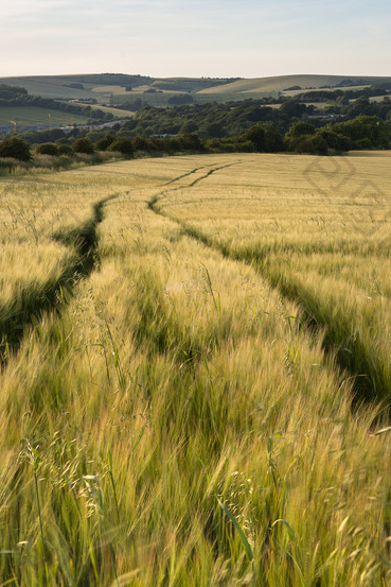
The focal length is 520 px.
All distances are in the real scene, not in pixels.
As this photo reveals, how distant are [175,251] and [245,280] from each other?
239cm

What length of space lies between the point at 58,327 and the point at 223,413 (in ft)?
5.70

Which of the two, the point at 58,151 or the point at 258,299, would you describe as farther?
the point at 58,151

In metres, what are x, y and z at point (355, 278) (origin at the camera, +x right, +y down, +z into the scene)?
(1.62, -0.13, 5.45)

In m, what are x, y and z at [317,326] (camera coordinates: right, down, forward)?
(0.93, 0.26, 4.07)

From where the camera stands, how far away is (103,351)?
8.73 feet

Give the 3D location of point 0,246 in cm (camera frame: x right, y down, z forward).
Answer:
(-248, -58, 664)

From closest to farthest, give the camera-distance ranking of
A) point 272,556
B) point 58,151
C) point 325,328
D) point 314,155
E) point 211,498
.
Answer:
point 272,556 < point 211,498 < point 325,328 < point 58,151 < point 314,155

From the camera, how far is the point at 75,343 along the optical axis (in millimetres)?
2864

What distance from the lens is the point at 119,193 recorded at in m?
23.1

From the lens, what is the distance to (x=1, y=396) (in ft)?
6.51

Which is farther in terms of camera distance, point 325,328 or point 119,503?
point 325,328

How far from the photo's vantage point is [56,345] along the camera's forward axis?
313 cm

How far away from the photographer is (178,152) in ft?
238

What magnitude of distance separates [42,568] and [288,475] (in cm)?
69

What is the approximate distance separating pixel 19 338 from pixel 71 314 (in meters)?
0.65

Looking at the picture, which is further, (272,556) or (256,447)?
(256,447)

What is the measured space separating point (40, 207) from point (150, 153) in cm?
5535

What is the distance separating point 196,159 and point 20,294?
56.6 m

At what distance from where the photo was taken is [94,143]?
230 ft

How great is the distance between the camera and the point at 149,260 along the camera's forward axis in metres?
6.19

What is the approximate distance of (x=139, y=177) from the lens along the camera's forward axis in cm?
3464

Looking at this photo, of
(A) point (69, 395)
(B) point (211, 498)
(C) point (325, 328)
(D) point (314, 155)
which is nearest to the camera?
(B) point (211, 498)
